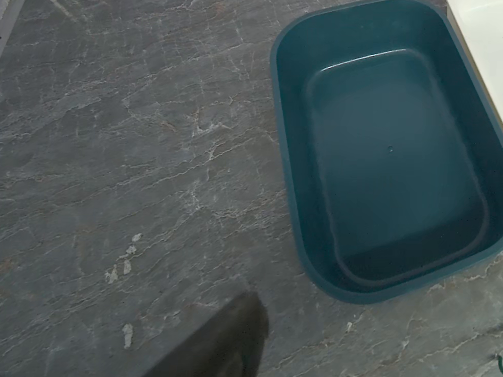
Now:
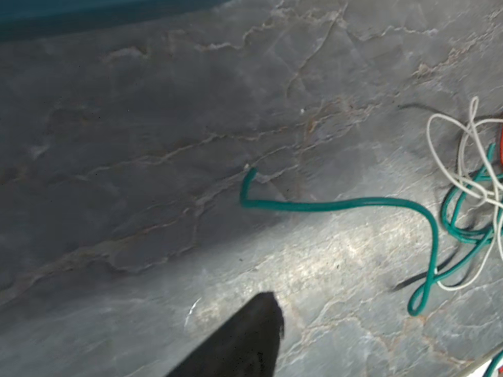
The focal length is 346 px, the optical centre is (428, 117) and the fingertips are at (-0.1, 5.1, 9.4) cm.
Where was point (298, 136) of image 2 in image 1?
out of view
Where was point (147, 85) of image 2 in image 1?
[445, 304]
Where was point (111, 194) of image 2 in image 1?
[433, 371]
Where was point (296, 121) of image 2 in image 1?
out of view
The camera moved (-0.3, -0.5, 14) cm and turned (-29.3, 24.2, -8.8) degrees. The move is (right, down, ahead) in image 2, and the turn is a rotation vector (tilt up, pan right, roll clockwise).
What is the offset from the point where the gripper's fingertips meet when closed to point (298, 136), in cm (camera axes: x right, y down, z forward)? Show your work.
In image 1: out of view, so can't triangulate
Depth by eye: about 16.8 cm
Right of the camera = (x - centre x) * depth / focal length = (298 - 428) * 16.8 / 346 = -6.3 cm
Down from the camera = (y - centre y) * depth / focal length = (136 - 117) * 16.8 / 346 = 0.9 cm
From the fingertips = (right, down, depth) - fingertips = (-6.3, 0.9, 16.8) - (-0.1, 5.1, 9.4) = (-6.2, -4.2, 7.4) cm
Between the fingers? no
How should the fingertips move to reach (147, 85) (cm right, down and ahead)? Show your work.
In image 1: (445, 304)
Lens distortion: small
With the camera's turn undone = (445, 304) rotated by (29.3, -24.2, 8.8) degrees = (282, 105)
Shift in x = 282 - 147 = 135 px
Pixels from centre = 282 - 428 = -146 px
Depth = (focal length * move right - pixels from centre * move ahead) / shift = (346 * (-0.3) - (-146) * 14) / 135 = (-103.8 - (-2044)) / 135 = 1940.2 / 135 = 14.4 cm
Right of the camera: about -11.8 cm
Down from the camera: about -1.2 cm
From the fingertips = (right, down, depth) - fingertips = (-11.8, -1.2, 14.4) - (-0.1, 5.1, 9.4) = (-11.7, -6.3, 5.0) cm
Between the fingers? no
